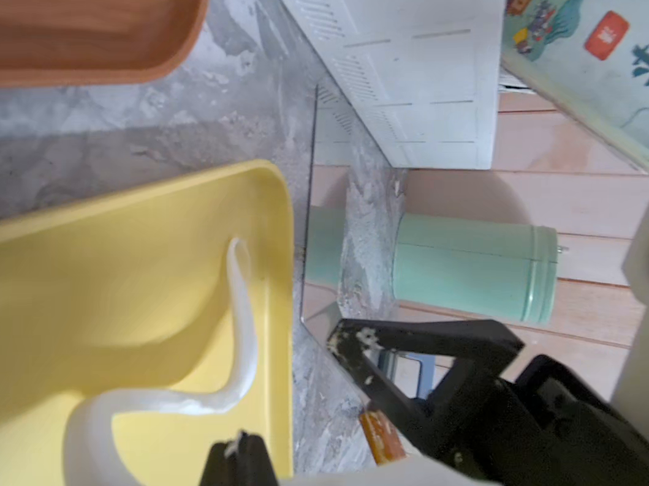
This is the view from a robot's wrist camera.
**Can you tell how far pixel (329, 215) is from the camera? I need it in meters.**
0.288 m

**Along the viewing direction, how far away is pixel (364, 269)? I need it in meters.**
0.402 m

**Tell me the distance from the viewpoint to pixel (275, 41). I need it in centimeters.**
18.8 cm

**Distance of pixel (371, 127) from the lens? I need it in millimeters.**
342 mm

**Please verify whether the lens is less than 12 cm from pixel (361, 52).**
no

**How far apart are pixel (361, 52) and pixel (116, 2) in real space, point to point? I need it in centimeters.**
15.5 cm

